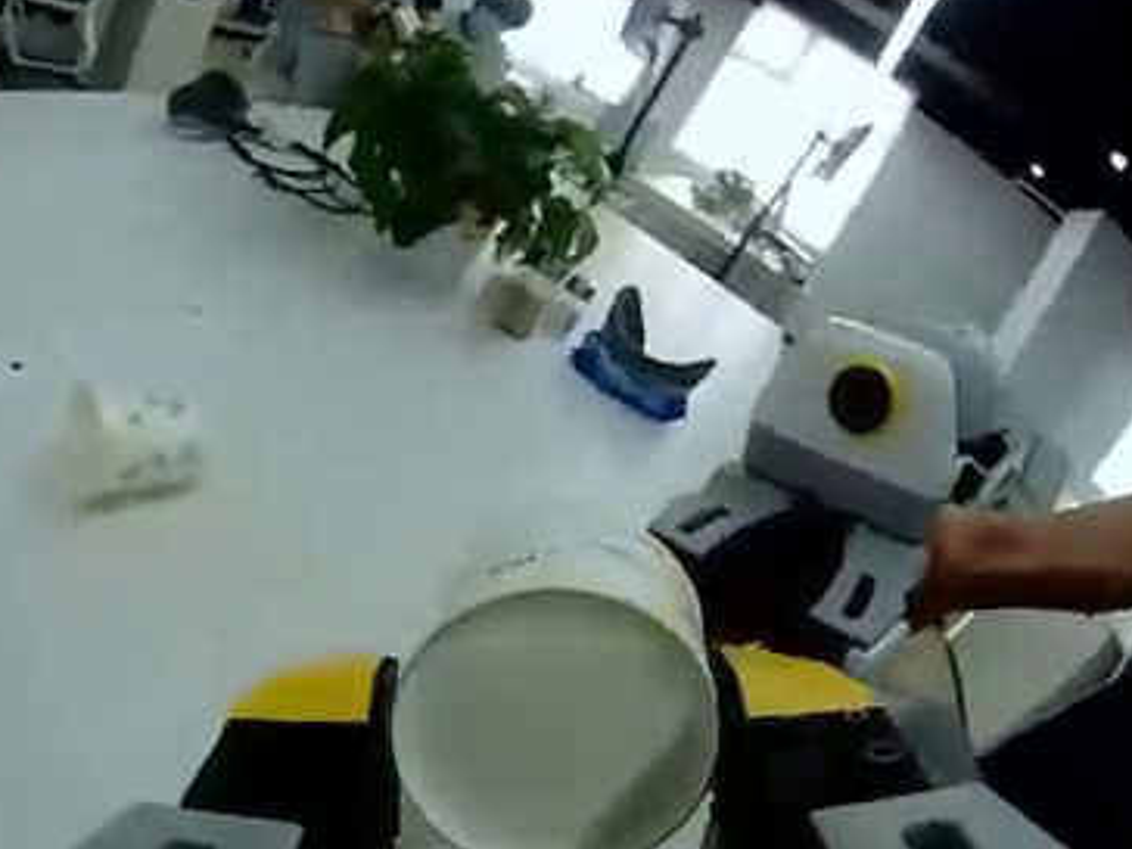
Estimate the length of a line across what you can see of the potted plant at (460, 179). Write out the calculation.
Real size ~ 23.3 cm
Edge pixels: (417, 244), (520, 92)
Size in pixels = sqrt((520 - 417)**2 + (244 - 92)**2) = 184 px
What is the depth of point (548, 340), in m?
0.939
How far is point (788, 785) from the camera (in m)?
0.063
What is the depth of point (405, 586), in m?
0.440
